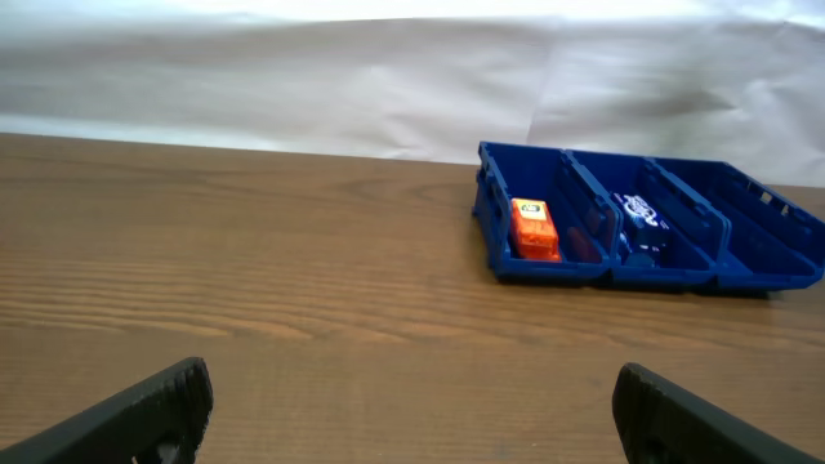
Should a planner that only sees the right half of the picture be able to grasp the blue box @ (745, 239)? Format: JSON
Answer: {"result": "yes"}
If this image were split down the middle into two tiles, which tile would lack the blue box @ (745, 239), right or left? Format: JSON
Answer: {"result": "left"}
